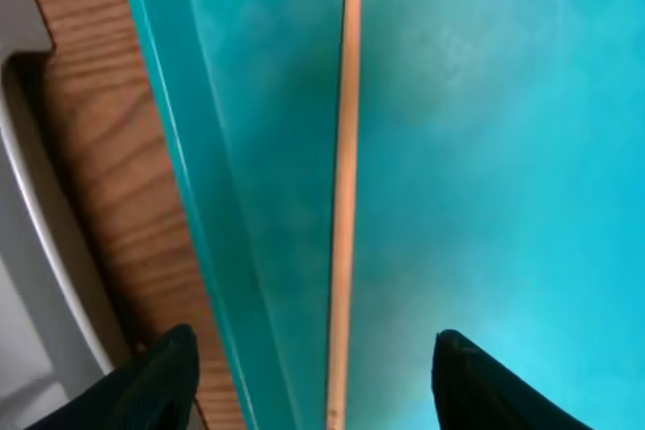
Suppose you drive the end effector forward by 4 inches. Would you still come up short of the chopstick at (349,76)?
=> no
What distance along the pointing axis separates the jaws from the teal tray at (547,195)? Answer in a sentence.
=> In the pointing direction, the distance still to close between the jaws and the teal tray at (547,195) is 0.064 metres.
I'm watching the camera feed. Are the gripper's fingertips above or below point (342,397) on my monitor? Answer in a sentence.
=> In the 2D image, the gripper's fingertips are above point (342,397).
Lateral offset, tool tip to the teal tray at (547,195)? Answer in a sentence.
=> The sideways correction needed to align the end effector with the teal tray at (547,195) is 0.082 metres right.
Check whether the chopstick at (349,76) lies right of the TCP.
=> yes
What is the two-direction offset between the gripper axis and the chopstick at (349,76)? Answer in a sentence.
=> To center the chopstick at (349,76) on the tool axis, the gripper moves 0.012 metres right and 0.045 metres up.
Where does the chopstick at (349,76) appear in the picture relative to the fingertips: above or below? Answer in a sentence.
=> In the picture, the chopstick at (349,76) is above the fingertips.
